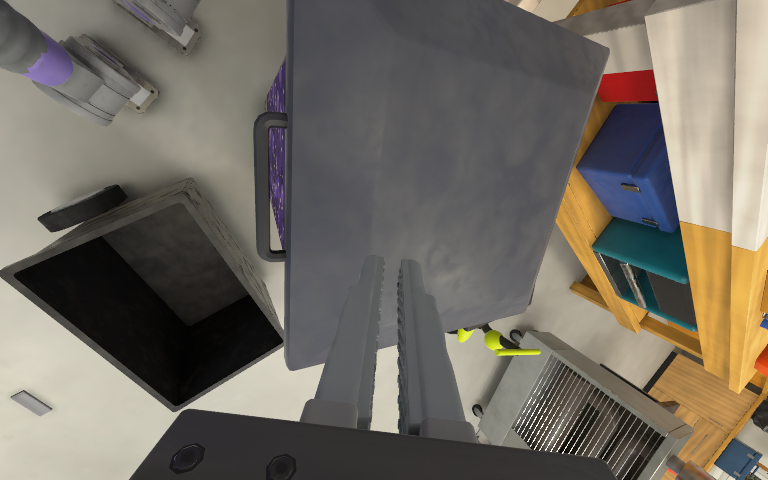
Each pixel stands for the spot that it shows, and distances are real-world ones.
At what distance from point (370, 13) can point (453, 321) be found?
1.266 feet

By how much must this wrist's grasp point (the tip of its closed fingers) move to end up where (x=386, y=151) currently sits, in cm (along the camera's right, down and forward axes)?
(-0.2, -10.0, 11.2)

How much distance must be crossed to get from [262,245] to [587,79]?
1.463ft

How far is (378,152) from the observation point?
0.914ft

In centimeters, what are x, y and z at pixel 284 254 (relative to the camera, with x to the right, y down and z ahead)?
(-10.8, 1.6, 32.5)

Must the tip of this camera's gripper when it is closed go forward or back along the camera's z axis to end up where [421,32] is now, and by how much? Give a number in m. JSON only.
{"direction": "forward", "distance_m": 0.094}

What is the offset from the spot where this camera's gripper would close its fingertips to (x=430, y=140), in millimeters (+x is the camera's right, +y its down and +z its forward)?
(42, -116, 129)

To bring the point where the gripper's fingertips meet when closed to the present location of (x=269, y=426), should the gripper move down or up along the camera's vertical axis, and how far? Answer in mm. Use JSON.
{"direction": "down", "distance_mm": 17}

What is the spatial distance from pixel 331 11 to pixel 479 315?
428 millimetres

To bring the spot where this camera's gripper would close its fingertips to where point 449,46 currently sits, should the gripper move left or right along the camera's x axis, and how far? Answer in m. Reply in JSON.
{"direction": "right", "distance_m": 0.056}

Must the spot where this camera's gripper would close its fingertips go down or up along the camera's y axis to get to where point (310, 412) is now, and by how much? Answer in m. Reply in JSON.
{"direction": "down", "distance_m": 0.021}

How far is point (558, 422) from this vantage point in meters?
1.824

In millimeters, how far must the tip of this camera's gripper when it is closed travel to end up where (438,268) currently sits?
209

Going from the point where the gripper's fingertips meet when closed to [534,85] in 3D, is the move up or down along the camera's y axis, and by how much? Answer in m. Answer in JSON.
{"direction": "up", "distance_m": 0.189}

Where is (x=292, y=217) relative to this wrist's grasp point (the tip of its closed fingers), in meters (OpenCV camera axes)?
(-0.097, -0.040, 0.135)

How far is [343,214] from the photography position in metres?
0.300

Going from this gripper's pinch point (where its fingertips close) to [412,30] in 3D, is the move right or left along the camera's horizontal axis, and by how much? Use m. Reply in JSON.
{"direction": "right", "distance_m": 0.020}

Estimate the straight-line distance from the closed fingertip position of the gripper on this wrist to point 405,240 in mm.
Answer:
162

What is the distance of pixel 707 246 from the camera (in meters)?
0.791

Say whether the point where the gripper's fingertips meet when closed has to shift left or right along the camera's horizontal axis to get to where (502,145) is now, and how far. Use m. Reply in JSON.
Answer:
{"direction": "right", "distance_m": 0.132}
